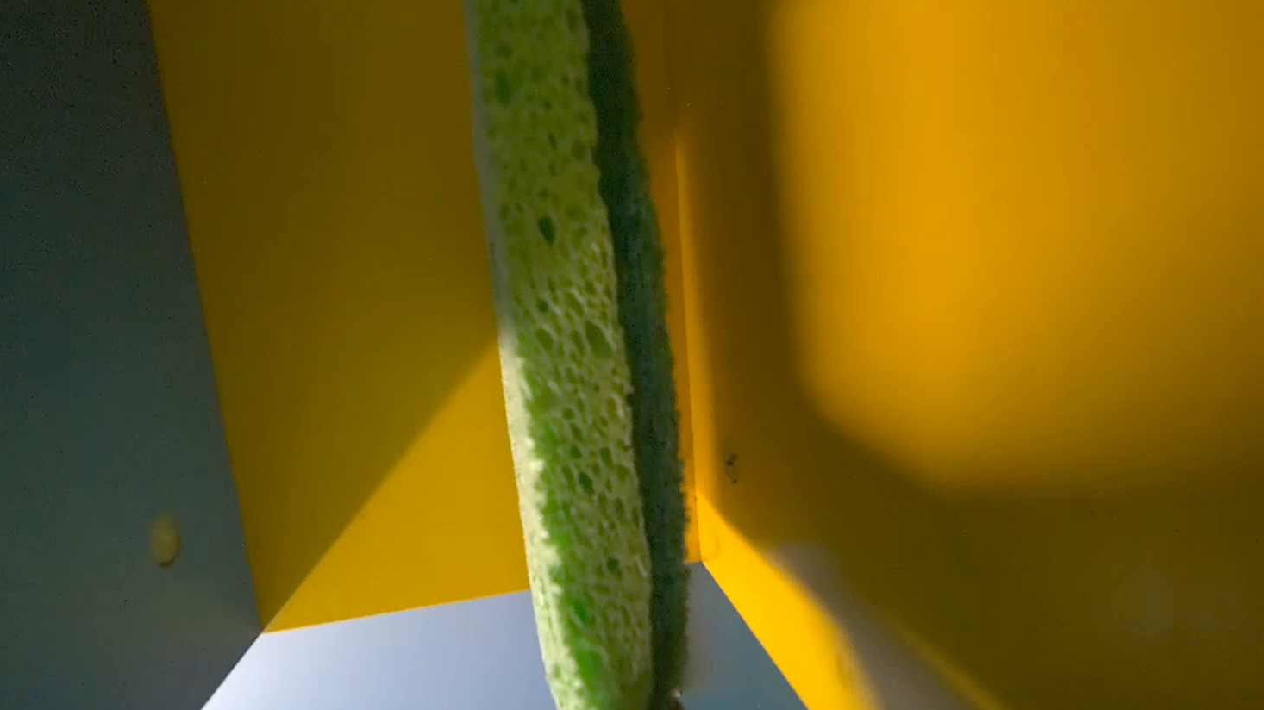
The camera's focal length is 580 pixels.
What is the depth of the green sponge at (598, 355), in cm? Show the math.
Physical size: about 2.4 cm
Endpoints: (503, 367), (669, 347)
Size in pixels = sqrt((669 - 503)^2 + (367 - 347)^2) = 167 px
Depth = focal length * physical size / size in pixels = 580 * 2.4 / 167 = 8.3 cm
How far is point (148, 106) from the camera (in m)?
0.124
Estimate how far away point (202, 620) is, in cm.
12.6
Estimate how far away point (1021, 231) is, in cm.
4.9
